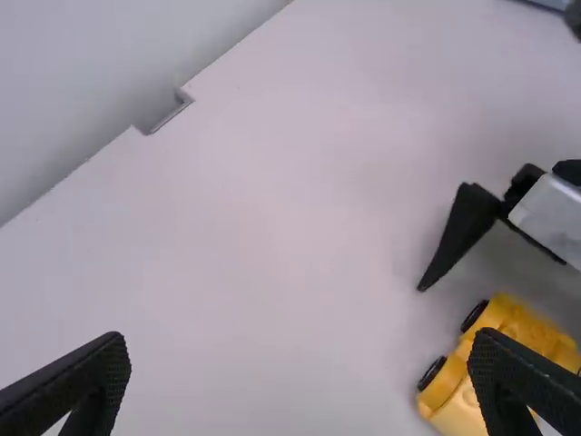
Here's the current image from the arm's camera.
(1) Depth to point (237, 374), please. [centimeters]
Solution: Around 25.2 cm.
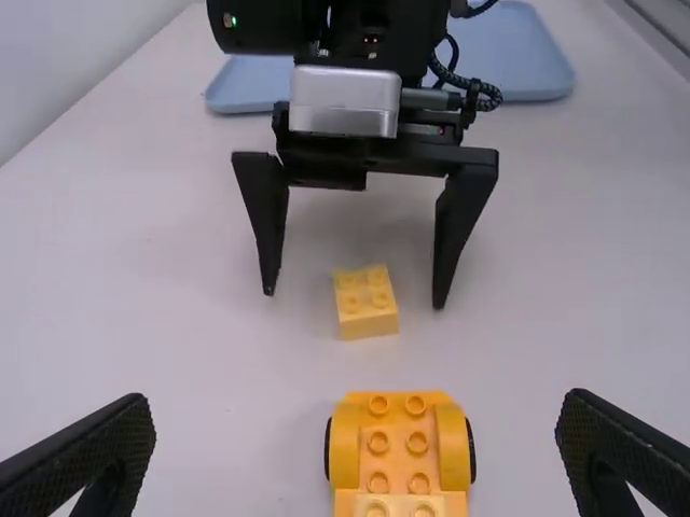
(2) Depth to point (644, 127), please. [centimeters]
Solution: Around 36.3 cm.
